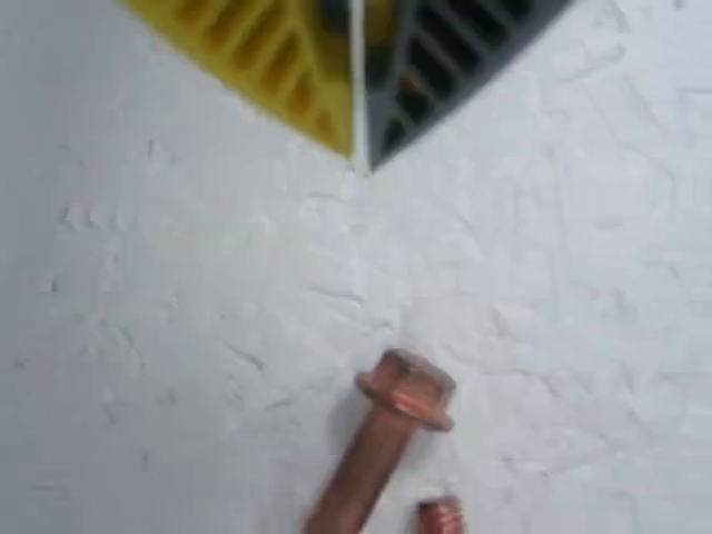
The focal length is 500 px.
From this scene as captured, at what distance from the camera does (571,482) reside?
22.4cm

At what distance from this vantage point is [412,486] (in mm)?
226

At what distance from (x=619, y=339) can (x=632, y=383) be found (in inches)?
0.79

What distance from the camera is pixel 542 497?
0.736ft

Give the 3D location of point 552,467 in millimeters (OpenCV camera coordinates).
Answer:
(92, 92, 225)

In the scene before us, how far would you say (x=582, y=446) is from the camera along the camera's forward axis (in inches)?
8.83

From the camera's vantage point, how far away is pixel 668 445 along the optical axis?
221 mm

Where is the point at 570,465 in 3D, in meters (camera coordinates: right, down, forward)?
(0.100, 0.090, 0.224)

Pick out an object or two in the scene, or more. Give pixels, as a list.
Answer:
- copper bolt [391,435]

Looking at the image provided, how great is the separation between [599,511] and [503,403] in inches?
2.42

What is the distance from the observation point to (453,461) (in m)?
0.227

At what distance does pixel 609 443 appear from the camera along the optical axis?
224 mm

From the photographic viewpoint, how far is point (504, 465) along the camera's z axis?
0.226m
